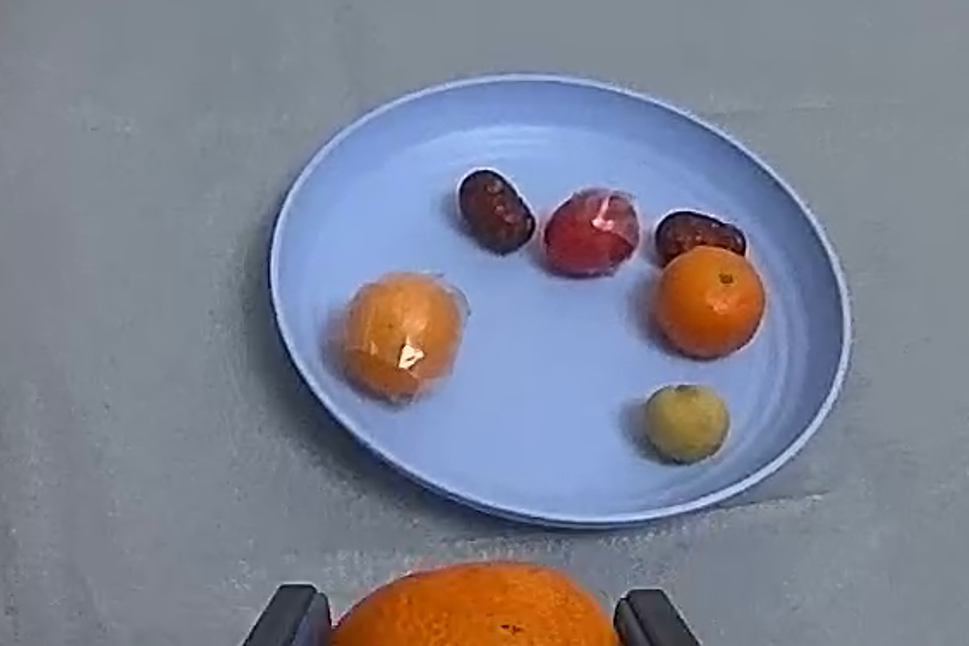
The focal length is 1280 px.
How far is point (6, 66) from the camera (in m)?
0.466
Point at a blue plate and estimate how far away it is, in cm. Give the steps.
Position in the image: (792, 401)
Edges: (272, 303), (847, 303)
Size in pixels = 847 - 272 = 575 px
Real size: about 19.7 cm
Depth = focal length * real size / size in pixels = 1280 * 19.7 / 575 = 43.9 cm
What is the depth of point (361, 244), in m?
0.444
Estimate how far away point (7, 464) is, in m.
0.353
